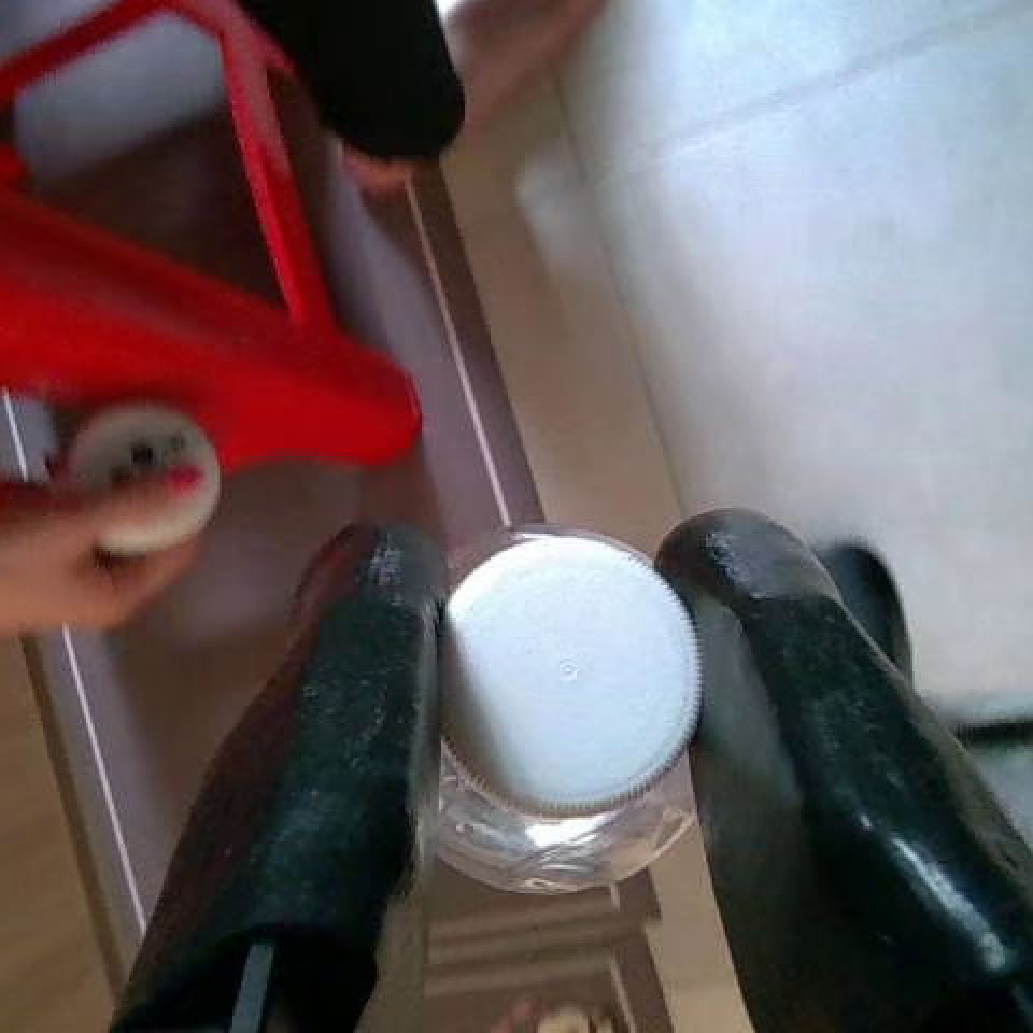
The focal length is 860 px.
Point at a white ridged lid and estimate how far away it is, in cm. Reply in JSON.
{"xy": [569, 644], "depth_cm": 8.4}
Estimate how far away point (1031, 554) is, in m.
0.57
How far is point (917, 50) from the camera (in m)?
0.59
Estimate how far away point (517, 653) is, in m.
0.08
